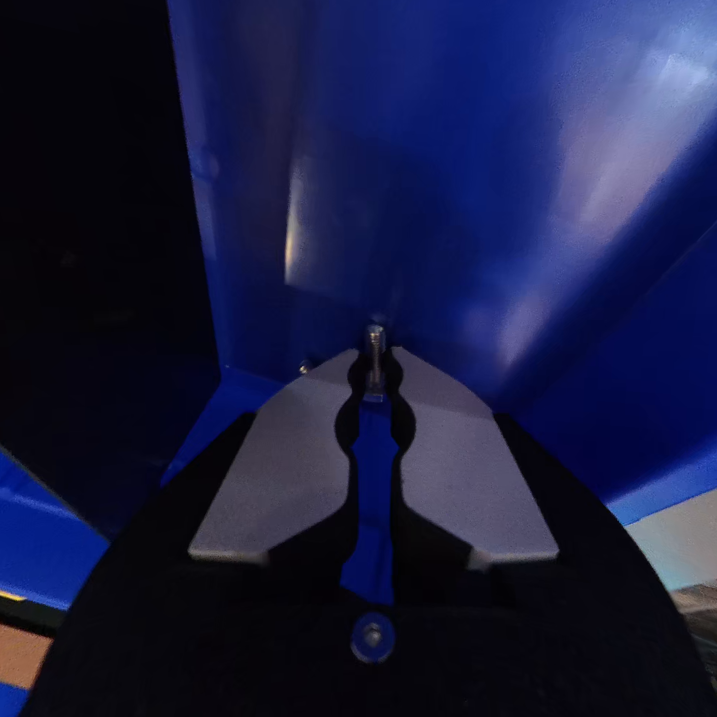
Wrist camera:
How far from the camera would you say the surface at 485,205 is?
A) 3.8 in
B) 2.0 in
A) 3.8 in
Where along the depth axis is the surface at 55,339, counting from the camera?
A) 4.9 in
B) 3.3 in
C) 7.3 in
B) 3.3 in
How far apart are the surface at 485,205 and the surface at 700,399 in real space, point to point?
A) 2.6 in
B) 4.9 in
A) 2.6 in
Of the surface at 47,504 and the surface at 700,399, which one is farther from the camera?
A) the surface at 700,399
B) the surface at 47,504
B) the surface at 47,504
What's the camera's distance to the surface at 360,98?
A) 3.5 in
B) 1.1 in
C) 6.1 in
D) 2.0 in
A) 3.5 in
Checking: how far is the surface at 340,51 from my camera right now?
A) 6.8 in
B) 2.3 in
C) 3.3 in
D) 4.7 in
C) 3.3 in
